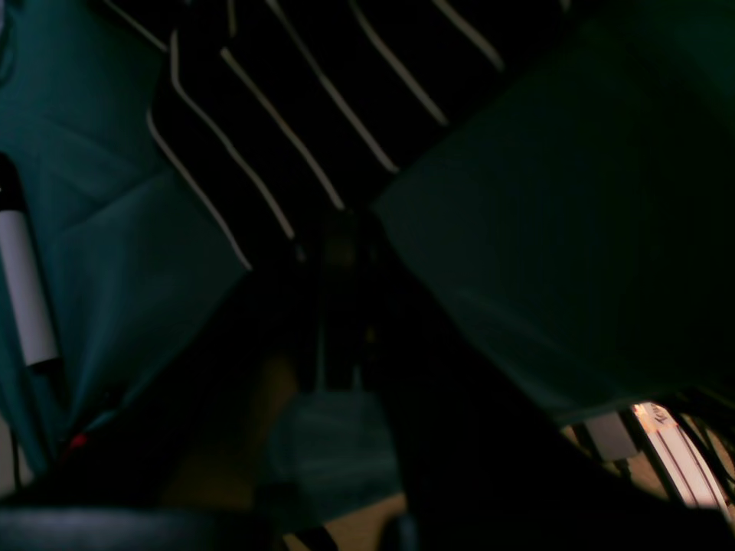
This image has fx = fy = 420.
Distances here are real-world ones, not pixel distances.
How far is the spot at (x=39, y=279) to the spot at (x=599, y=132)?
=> ~30.6 cm.
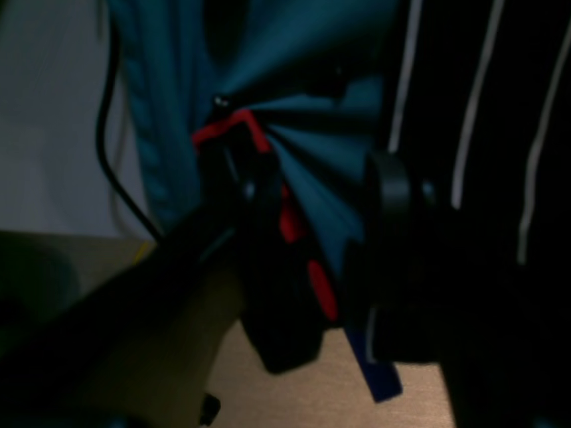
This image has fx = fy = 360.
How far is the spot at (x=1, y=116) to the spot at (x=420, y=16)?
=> ~17.6 cm.
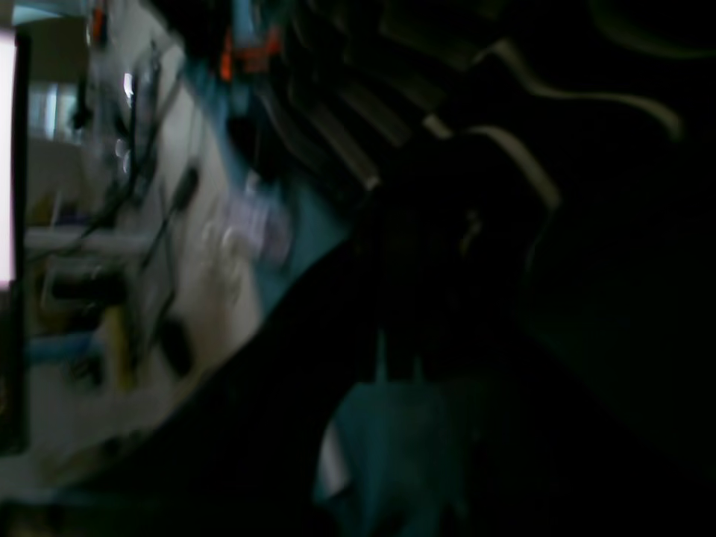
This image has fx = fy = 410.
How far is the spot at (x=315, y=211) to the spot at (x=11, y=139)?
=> ~43.5 cm.
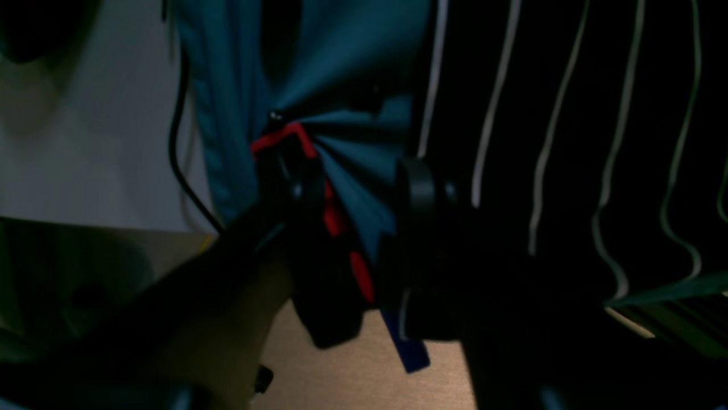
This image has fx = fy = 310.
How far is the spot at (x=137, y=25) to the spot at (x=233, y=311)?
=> ~15.1 cm.
